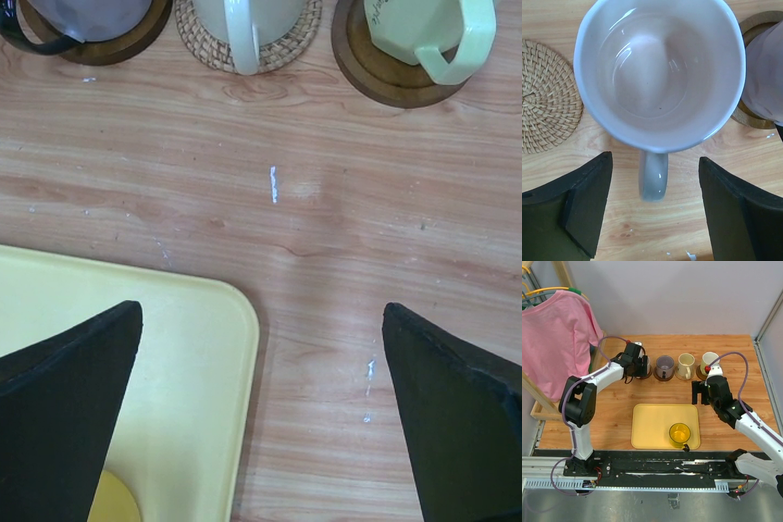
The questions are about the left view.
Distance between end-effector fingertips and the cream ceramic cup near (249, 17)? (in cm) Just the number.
16.6
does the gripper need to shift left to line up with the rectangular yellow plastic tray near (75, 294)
yes
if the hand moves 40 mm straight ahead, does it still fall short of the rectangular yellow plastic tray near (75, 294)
yes
